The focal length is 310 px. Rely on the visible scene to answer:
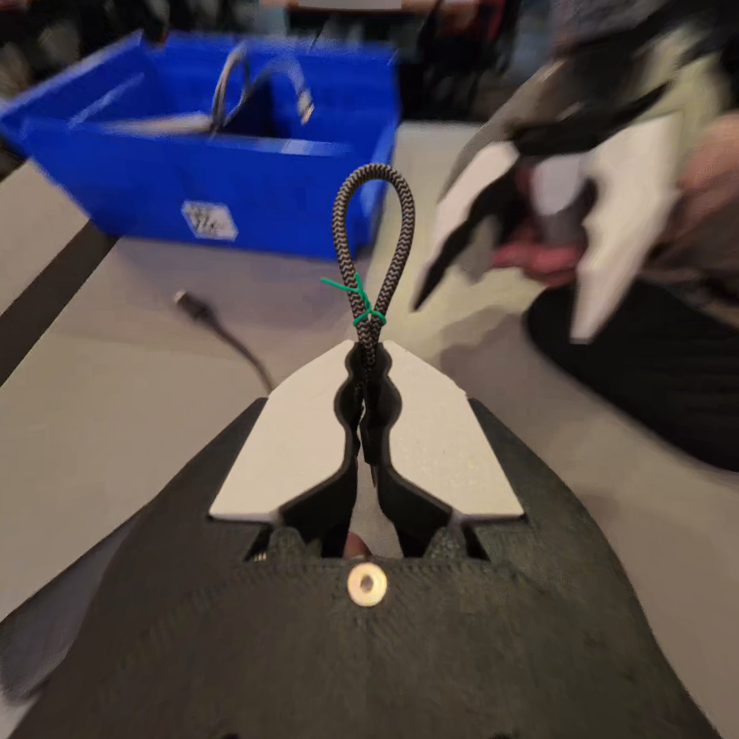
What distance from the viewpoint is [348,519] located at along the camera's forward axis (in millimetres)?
187

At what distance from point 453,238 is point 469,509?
144mm

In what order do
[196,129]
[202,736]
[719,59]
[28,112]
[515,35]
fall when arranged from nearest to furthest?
1. [202,736]
2. [28,112]
3. [196,129]
4. [719,59]
5. [515,35]

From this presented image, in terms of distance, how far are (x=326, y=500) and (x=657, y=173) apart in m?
0.17

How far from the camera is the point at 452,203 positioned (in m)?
0.17

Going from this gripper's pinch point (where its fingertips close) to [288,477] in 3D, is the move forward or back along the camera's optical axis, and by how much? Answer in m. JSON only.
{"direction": "back", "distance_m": 0.072}

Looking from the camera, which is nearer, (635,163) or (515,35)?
(635,163)

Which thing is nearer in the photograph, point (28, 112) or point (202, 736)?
point (202, 736)

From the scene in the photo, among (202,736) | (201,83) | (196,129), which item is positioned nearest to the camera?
(202,736)

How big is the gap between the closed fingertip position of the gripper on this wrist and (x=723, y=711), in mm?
239

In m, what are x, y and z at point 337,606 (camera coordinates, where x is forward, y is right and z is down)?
(0.047, -0.005, 0.036)

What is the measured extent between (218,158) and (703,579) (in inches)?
16.08

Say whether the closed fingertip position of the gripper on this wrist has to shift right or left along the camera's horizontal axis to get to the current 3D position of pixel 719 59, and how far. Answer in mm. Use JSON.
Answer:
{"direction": "right", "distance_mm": 1353}

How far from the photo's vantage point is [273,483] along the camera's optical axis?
2.71 inches

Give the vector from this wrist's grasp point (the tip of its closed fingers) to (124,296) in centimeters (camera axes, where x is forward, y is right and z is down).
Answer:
(13.7, -22.1, -5.5)

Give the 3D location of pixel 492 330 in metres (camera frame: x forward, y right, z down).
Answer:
(0.266, 0.105, -0.034)

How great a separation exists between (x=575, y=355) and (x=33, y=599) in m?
0.36

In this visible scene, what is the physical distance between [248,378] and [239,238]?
5.91 inches

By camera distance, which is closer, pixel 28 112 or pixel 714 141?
pixel 714 141

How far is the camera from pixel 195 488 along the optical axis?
0.07m

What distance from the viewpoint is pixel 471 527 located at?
6.1 cm

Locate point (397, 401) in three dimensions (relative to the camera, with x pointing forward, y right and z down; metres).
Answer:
(0.093, 0.008, 0.010)

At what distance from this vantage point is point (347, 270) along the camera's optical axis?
131 mm

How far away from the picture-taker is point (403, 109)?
7.200 feet

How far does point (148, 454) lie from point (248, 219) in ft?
0.68

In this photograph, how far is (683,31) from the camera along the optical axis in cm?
13.8

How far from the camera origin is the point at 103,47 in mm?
2020
